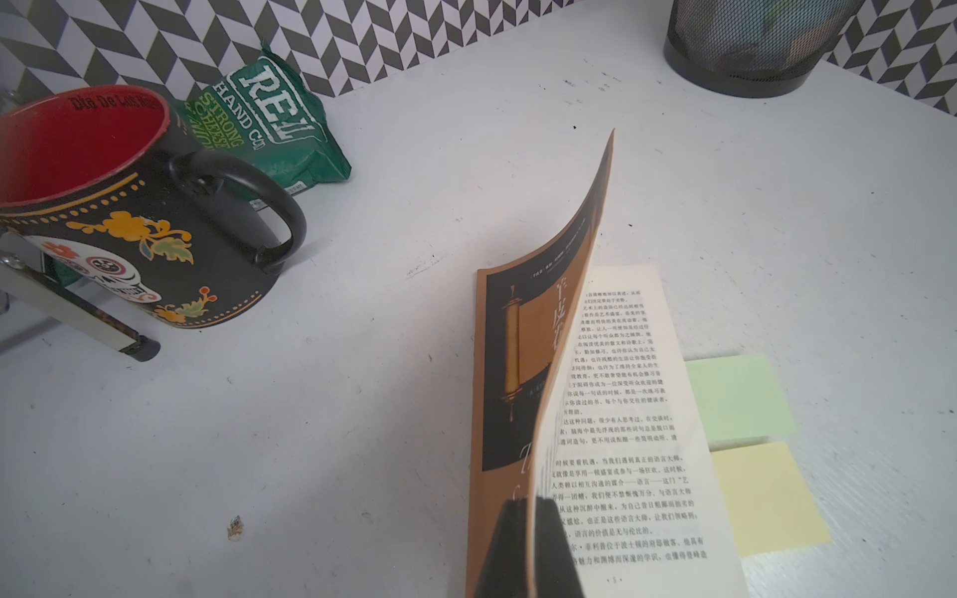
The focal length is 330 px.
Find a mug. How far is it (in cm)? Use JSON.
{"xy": [114, 194], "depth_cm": 18.4}
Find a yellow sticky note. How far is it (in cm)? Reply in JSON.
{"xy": [772, 509], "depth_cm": 19.8}
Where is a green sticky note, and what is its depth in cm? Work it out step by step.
Pixel: (739, 395)
Opposite edges: (696, 403), (782, 392)
Apparent span = √((782 - 696)² + (403 - 392)²) = 87 px
Actual span ≈ 6.2 cm
Depth = focal length · actual span / apparent span = 330 · 6.2 / 87 = 23.5 cm
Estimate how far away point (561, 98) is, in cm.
41.0
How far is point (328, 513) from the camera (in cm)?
20.7
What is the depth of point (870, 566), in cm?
18.5
